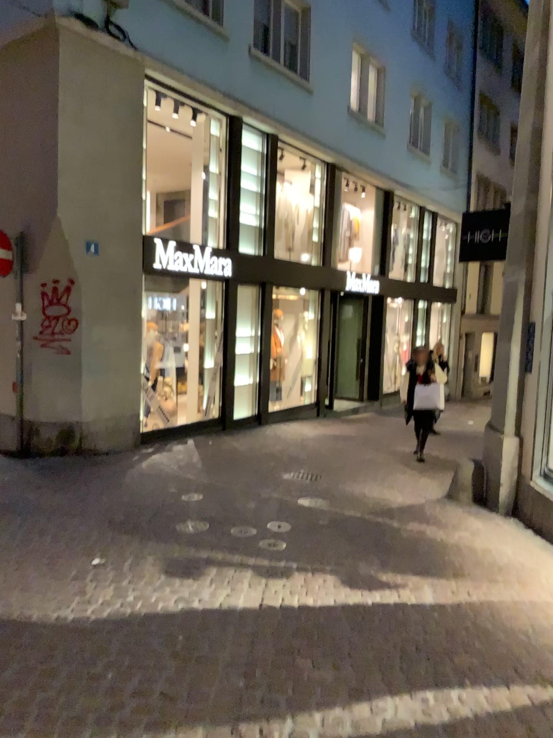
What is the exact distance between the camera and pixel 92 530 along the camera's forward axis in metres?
4.55

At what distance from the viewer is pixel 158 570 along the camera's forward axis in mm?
3855

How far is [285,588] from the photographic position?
366cm

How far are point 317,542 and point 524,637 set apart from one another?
5.60 feet

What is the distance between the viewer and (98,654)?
279 cm

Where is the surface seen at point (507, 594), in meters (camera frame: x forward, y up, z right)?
(3.66, -1.39, 1.38)

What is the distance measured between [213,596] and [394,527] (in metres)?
1.95

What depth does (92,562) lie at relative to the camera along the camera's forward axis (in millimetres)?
3941

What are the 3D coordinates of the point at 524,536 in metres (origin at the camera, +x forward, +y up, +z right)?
(4.86, -1.39, 1.97)

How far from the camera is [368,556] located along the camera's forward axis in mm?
4254

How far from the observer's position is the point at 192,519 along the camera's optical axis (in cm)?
497

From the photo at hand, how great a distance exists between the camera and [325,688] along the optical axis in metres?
2.59

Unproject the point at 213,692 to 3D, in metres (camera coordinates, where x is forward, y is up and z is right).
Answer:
(2.53, -1.36, -0.26)

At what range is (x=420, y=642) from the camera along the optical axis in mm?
3027
